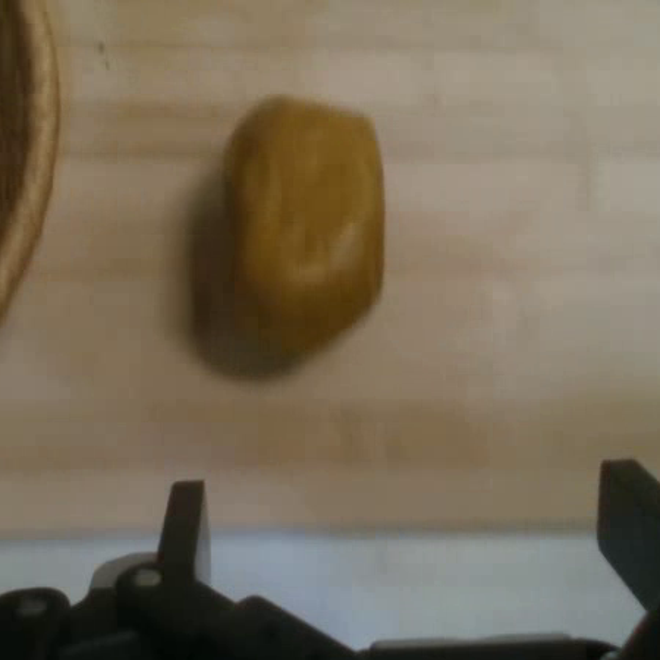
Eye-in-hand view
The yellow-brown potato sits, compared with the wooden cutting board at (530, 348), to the left in the photo.
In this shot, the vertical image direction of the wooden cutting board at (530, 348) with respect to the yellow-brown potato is down.
